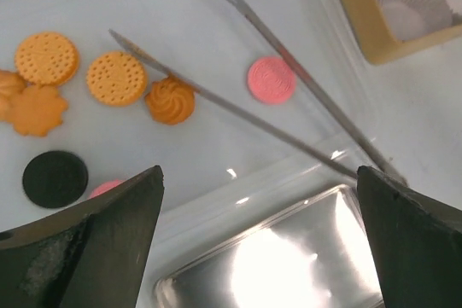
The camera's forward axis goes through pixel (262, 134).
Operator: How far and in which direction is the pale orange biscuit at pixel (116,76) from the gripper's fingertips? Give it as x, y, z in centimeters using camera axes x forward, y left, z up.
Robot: [13.1, 12.1, 6.7]
